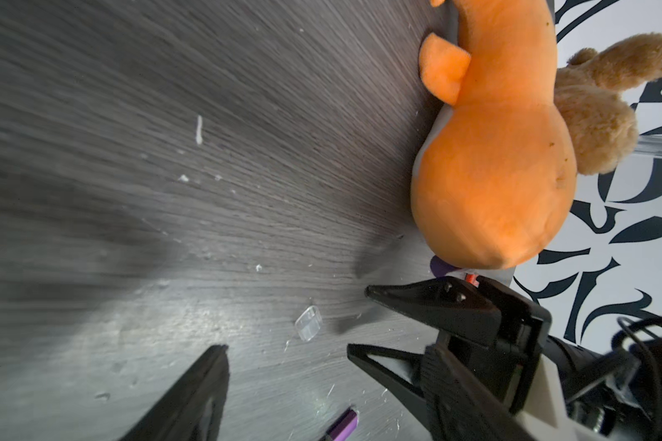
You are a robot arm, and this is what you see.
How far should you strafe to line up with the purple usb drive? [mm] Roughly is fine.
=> 20 mm to the right
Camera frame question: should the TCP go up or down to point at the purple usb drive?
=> down
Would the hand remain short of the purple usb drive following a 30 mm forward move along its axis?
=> yes
